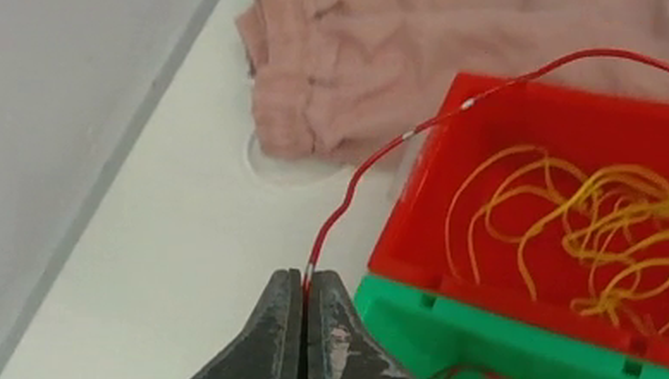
The red bin at <594, 109> or pixel <372, 216>, which one's closer?
A: the red bin at <594, 109> B: pixel <372, 216>
A
In this photo, does pixel <69, 24> lie less than 120 centimeters from the point the shot was taken from?
A: Yes B: No
A
Kindly provide the distance between pixel <508, 362> and the red bin at <594, 109>.
A: 12.7 centimeters B: 24.9 centimeters
A
Guess how far pixel <212, 40> is from the lens.
A: 38.5 centimeters B: 58.8 centimeters
B
What's the camera depth reading for pixel <508, 362>?
A: 56.1 centimeters B: 33.7 centimeters
B
Report the depth value at pixel <215, 2>.
A: 61.4 centimeters B: 266.5 centimeters C: 127.9 centimeters
A
